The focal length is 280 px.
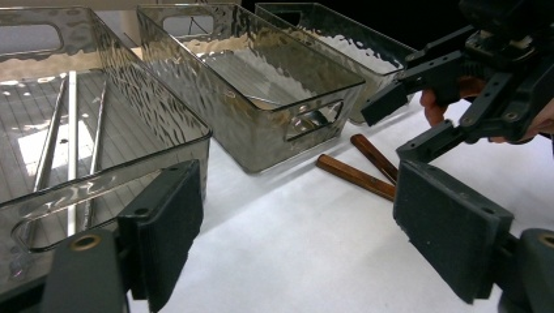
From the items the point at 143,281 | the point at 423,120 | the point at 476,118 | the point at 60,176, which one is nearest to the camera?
the point at 143,281

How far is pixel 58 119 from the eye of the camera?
0.281 m

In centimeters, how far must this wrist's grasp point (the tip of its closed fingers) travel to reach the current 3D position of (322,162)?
19.2

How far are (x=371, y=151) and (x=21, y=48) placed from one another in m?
0.412

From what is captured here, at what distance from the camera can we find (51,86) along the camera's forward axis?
0.319 m

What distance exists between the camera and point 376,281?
0.723 ft

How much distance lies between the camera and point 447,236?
7.5 cm

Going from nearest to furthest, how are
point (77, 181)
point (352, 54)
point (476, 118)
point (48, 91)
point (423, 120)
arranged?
point (77, 181) < point (476, 118) < point (48, 91) < point (423, 120) < point (352, 54)

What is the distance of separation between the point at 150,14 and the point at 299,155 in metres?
0.269

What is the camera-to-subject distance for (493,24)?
0.198 metres

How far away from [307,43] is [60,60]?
31.0cm

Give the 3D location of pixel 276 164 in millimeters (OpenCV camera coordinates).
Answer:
(1, 9, 296)

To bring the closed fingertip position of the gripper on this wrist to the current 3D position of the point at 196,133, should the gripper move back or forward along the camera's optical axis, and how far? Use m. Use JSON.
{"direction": "forward", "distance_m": 0.104}

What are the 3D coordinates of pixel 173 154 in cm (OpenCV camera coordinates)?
(-6.5, -0.1, 18.0)

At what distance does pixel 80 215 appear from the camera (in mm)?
206

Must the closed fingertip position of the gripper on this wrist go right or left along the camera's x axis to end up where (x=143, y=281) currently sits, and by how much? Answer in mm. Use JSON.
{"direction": "left", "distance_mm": 43}

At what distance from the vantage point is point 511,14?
0.591ft

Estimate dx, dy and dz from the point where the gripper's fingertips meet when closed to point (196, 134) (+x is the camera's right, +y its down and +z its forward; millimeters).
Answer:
(-71, -23, 105)

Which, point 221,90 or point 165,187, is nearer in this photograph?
point 165,187

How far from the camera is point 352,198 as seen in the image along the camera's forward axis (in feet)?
0.926

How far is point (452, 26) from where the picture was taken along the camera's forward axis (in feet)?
2.027

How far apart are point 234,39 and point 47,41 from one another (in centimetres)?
24.9

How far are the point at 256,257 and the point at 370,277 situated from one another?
0.091 meters

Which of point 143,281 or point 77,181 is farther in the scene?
point 77,181

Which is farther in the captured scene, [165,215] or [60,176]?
[60,176]

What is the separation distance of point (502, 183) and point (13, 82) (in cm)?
58.9

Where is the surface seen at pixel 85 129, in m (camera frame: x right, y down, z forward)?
(-0.188, -0.026, 0.278)
